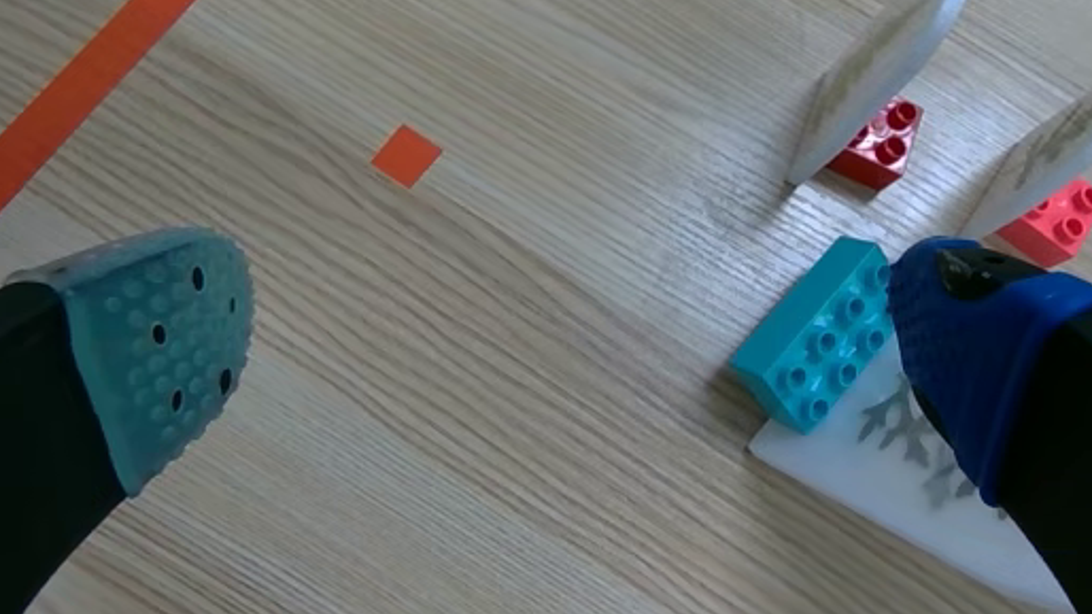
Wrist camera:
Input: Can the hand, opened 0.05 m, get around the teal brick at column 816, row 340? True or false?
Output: true
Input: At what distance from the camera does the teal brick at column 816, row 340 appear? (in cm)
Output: 28.4
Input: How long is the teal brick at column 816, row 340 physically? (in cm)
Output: 6.8
